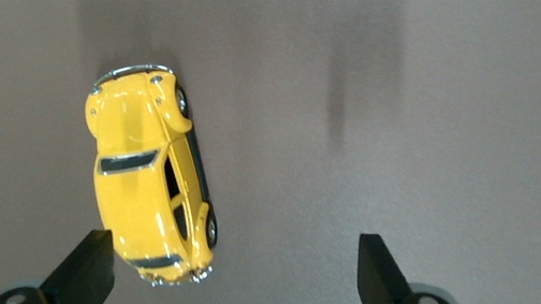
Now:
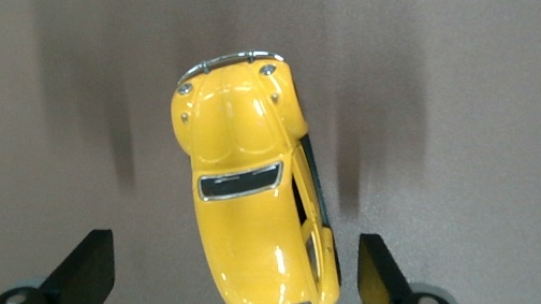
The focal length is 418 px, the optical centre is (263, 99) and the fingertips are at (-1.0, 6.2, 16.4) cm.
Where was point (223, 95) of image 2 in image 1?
[121, 97]
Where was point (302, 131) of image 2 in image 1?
[182, 127]
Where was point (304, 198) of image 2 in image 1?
[178, 177]
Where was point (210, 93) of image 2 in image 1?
[113, 95]
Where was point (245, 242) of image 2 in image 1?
[128, 207]
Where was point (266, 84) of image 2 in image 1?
[154, 90]
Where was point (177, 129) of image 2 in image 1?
[88, 120]
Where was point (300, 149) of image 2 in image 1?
[181, 139]
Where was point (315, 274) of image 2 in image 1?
[183, 234]
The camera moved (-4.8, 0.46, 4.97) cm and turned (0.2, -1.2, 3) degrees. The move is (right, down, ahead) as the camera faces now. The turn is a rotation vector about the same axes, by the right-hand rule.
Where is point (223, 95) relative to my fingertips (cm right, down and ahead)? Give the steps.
Same point in image 1: (121, 97)
Lens distortion: small
With the camera's turn undone = (121, 97) rotated by (-0.2, 1.2, -3) degrees = (131, 106)
Disparity in x = 131 - 223 = -92 px
Pixels from centre = 131 - 263 = -132 px
Depth = (focal length * move right - pixels from centre * move ahead) / disparity = (418 * (-4.8) - (-132) * 4.97) / (-92) = (-2006.4 - (-656.04)) / (-92) = -1350.36 / (-92) = 14.7 cm
Right of the camera = (x - centre x) * depth / focal length = (223 - 263) * 14.7 / 418 = -1.4 cm
Down from the camera = (y - centre y) * depth / focal length = (95 - 99) * 14.7 / 418 = -0.1 cm
From the fingertips = (right, down, depth) - fingertips = (-1.4, -0.1, 14.7) - (-1.0, 6.2, 16.4) = (-0.4, -6.3, -1.7) cm
Between the fingers? no
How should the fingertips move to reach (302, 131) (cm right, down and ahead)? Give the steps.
Same point in image 1: (182, 127)
Lens distortion: small
With the camera's turn undone = (182, 127) rotated by (-0.2, 1.2, -3) degrees = (193, 132)
Disparity in x = 193 - 302 = -109 px
Pixels from centre = 193 - 263 = -70 px
Depth = (focal length * move right - pixels from centre * move ahead) / disparity = (418 * (-4.8) - (-70) * 4.97) / (-109) = (-2006.4 - (-347.9)) / (-109) = -1658.5 / (-109) = 15.2 cm
Right of the camera = (x - centre x) * depth / focal length = (302 - 263) * 15.2 / 418 = 1.4 cm
Down from the camera = (y - centre y) * depth / focal length = (131 - 99) * 15.2 / 418 = 1.2 cm
From the fingertips = (right, down, depth) - fingertips = (1.4, 1.2, 15.2) - (-1.0, 6.2, 16.4) = (2.4, -5.0, -1.2) cm
Between the fingers? no
